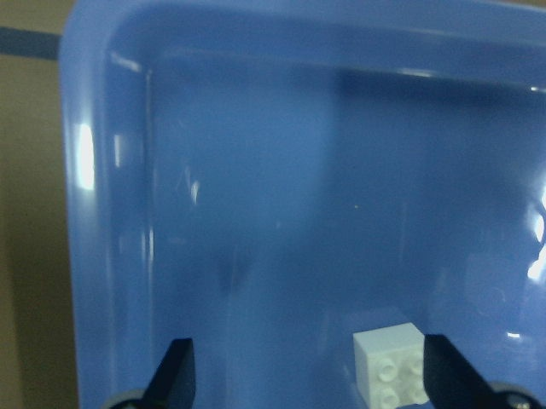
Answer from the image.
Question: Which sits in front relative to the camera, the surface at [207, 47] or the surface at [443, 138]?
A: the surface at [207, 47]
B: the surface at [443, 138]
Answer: A

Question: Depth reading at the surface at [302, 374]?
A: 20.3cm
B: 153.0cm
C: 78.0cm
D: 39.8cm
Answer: A

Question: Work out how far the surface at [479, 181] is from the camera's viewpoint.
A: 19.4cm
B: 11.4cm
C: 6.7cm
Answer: A

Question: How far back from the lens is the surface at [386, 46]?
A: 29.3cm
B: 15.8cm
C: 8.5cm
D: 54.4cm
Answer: B

